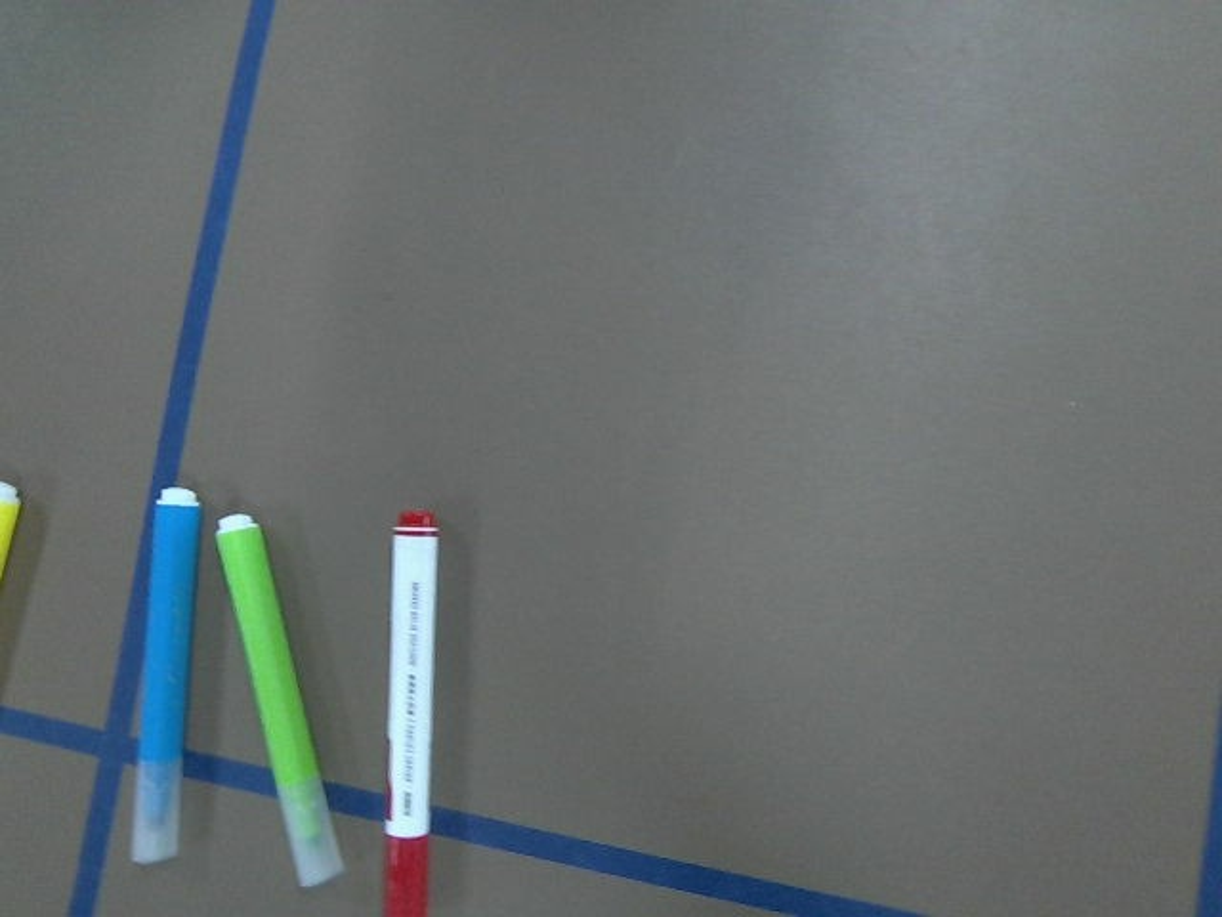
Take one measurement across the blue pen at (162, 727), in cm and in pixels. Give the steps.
Real span ~ 13.2 cm
Endpoints: (153, 861), (179, 488)
Apparent span = sqrt((179 - 153)**2 + (861 - 488)**2) = 374 px
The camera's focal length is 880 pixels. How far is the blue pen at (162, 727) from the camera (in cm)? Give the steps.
Distance = focal length * real span / apparent span = 880 * 13.2 / 374 = 31.1 cm
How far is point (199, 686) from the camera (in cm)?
31.5
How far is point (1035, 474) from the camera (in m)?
0.308
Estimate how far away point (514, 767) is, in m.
0.304
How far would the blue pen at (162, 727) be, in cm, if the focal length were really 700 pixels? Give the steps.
Distance = focal length * real span / apparent span = 700 * 13.2 / 374 = 24.7 cm
